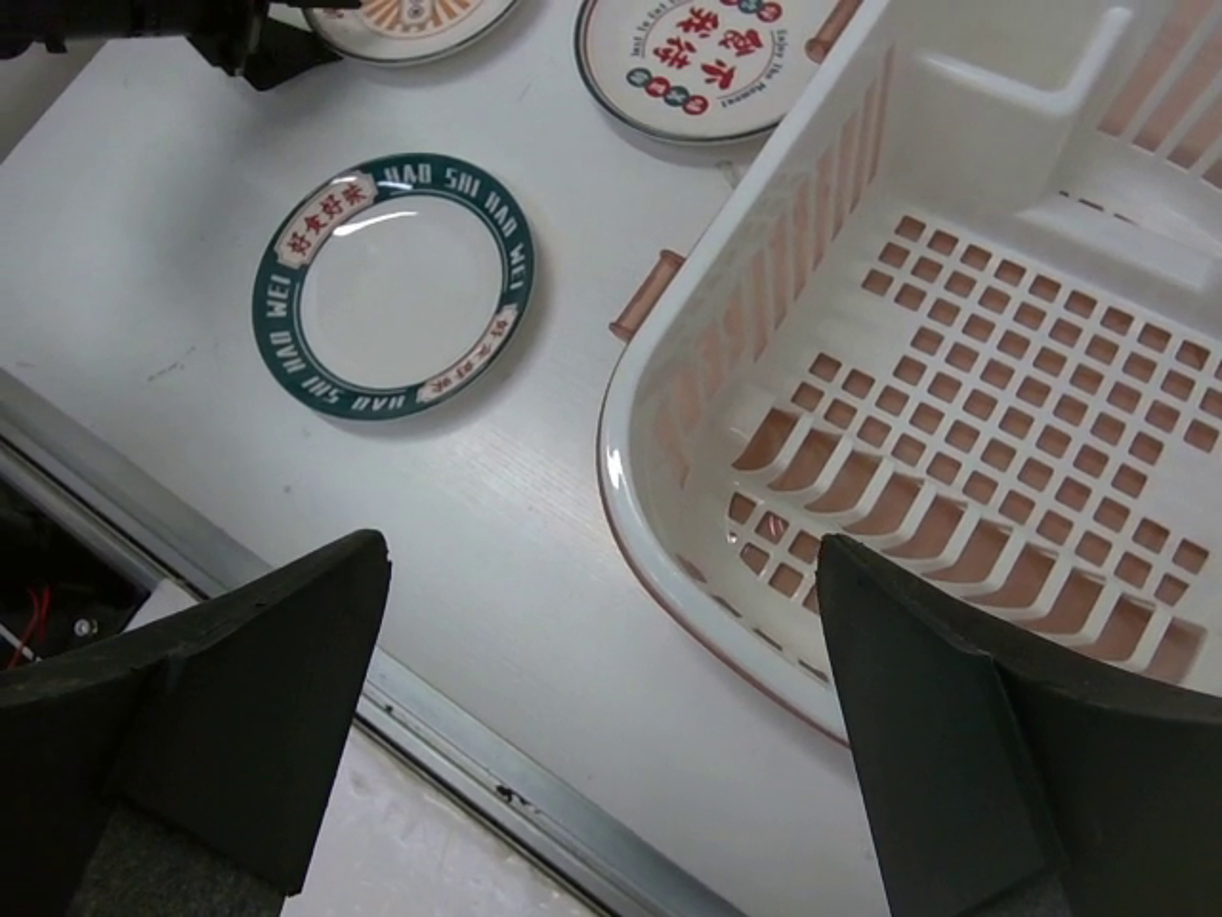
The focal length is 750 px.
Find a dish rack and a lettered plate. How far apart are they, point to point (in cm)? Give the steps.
Dish rack: at (936, 344), depth ≈ 44.6 cm
Lettered plate: at (392, 33), depth ≈ 58.7 cm
Gap in the image plane ≈ 45.7 cm
Depth gap = 58.7 - 44.6 = 14.1 cm
Straight-line distance = sqrt(gap in the image plane^2 + depth gap^2) = sqrt(45.7^2 + 14.1^2) = 47.8 cm
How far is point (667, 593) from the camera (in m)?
0.28
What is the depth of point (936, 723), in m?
0.09
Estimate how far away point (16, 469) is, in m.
0.52
